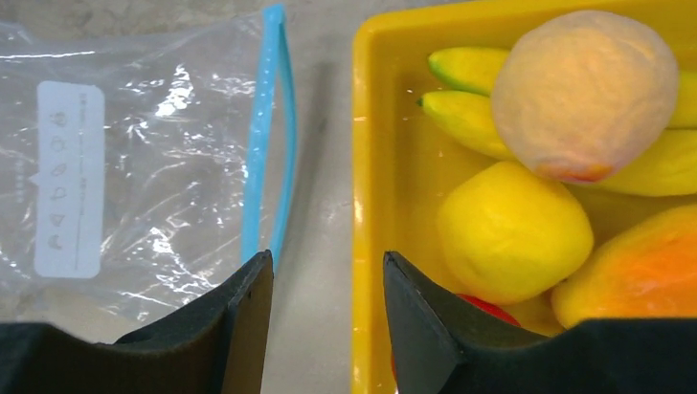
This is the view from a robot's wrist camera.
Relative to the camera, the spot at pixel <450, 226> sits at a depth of 22.1 centimeters.
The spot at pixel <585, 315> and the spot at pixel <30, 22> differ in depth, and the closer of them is the spot at pixel <585, 315>.
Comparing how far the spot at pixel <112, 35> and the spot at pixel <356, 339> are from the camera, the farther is the spot at pixel <112, 35>.
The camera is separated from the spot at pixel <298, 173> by 32.0 centimeters.
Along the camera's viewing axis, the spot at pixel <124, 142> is 36.5 centimeters out.
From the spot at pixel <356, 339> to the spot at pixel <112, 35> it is 35.7 centimeters.
